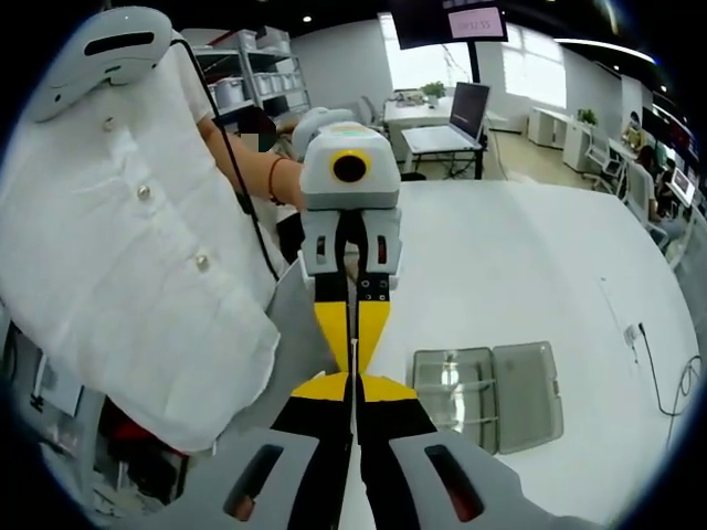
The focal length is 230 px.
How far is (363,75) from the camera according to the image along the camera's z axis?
9.827ft

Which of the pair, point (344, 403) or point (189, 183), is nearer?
point (344, 403)

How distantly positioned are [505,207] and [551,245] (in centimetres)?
19.5

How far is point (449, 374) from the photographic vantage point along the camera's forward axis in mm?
314

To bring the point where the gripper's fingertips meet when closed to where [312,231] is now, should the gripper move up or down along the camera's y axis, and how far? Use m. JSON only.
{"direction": "up", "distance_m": 0.092}

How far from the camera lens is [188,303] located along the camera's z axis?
0.156 metres

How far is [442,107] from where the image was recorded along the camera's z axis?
2.083 meters

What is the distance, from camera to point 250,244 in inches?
9.98

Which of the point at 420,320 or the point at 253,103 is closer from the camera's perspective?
the point at 420,320

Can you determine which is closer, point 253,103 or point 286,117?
point 253,103

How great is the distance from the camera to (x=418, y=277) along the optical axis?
465mm

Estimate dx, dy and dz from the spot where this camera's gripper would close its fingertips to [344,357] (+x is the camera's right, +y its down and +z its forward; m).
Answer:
(-0.010, -0.007, 0.013)

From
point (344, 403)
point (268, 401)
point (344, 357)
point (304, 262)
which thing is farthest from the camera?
point (268, 401)

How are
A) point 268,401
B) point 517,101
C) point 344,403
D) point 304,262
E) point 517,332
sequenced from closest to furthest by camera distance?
point 344,403, point 304,262, point 268,401, point 517,332, point 517,101

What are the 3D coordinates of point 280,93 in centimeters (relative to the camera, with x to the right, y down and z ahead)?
(-80.6, -191.8, 190.6)

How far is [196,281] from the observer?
6.51 inches

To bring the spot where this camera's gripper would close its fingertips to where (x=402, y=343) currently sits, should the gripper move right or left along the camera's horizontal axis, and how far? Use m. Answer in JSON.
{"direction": "right", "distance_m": 0.077}

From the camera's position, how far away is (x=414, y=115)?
1.822 m

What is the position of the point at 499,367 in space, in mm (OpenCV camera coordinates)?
(214, 143, 274)

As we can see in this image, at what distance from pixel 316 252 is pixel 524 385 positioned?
341mm

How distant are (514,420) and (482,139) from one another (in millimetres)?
925

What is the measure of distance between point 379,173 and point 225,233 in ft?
0.536

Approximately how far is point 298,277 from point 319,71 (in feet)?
13.571

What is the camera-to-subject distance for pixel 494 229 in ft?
1.709

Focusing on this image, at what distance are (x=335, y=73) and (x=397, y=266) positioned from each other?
13.943 ft

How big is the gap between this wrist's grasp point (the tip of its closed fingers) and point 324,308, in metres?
0.050

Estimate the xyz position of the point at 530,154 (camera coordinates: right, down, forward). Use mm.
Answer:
(2892, -1902, 2657)
